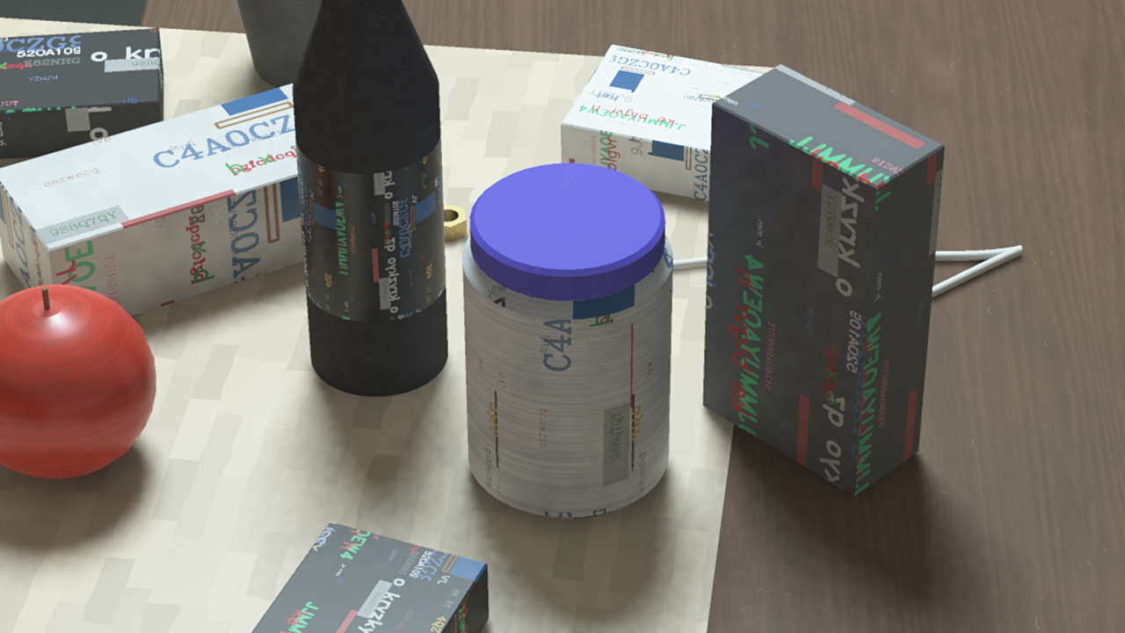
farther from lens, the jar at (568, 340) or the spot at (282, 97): the spot at (282, 97)
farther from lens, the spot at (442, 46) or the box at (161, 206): the spot at (442, 46)
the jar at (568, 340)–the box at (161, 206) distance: 0.8 ft
